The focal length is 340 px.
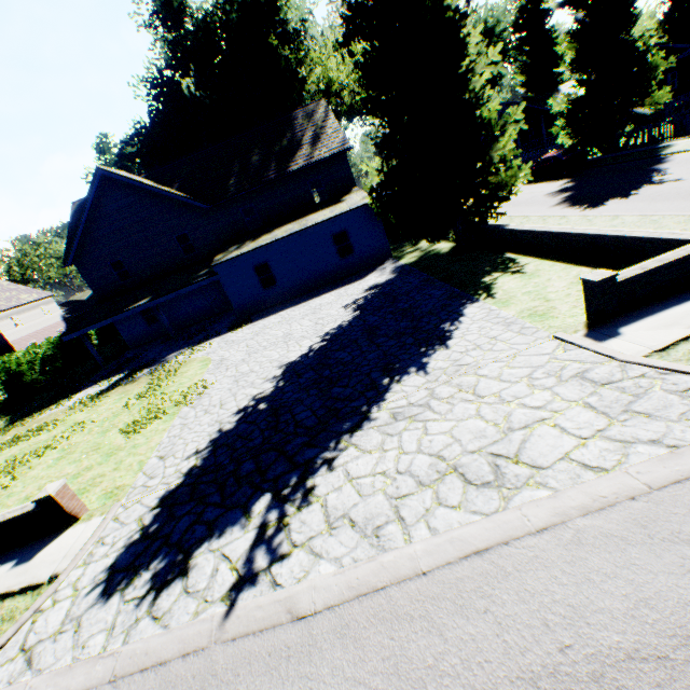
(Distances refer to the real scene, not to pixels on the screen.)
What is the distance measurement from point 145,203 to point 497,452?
26.3m

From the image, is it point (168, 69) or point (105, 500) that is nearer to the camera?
point (105, 500)

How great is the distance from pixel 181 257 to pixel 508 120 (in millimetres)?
21258

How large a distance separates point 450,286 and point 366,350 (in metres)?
4.59

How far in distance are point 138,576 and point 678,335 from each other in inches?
376

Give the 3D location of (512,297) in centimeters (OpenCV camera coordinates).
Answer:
(472, -135, 970)

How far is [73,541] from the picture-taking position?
6.75 m

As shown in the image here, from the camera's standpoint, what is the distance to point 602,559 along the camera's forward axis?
135 inches

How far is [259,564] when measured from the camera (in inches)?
189

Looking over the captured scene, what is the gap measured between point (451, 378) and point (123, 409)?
12.6 meters

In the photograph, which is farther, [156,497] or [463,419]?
[156,497]

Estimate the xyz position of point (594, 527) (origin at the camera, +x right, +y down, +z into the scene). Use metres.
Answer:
(2.67, 1.96, 3.69)

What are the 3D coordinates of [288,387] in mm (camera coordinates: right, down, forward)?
(-1598, 1203, 9742)

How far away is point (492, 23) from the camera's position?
44938mm

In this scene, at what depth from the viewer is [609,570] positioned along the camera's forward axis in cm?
331

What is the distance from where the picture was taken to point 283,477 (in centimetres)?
628

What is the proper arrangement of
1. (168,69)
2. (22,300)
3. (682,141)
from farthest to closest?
(22,300), (168,69), (682,141)

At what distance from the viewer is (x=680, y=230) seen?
9.36m

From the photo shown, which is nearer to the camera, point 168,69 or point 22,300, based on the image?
point 168,69

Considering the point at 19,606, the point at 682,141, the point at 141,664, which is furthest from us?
the point at 682,141

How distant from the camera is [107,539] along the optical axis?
6.48m

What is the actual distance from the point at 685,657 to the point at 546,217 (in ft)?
55.3

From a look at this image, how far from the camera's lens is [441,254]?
17062 mm
